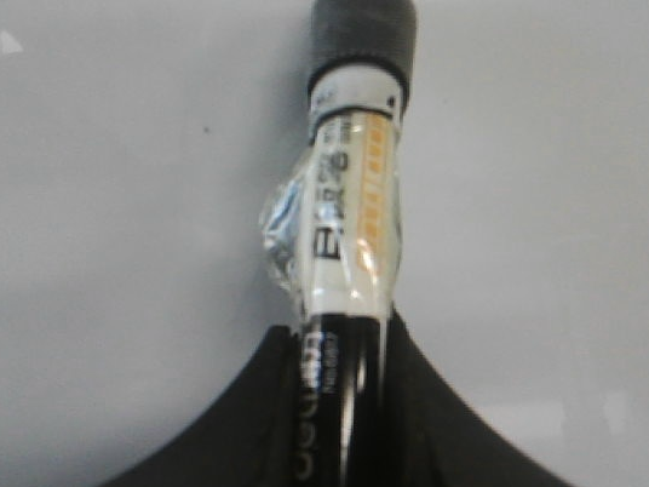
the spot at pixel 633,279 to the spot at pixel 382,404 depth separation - 6.5 centimeters
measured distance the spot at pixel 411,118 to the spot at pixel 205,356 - 8.6 centimeters
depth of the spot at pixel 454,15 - 14.3 centimeters
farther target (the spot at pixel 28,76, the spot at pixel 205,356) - the spot at pixel 205,356
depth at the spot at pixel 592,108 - 15.0 centimeters
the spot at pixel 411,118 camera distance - 15.0 centimeters
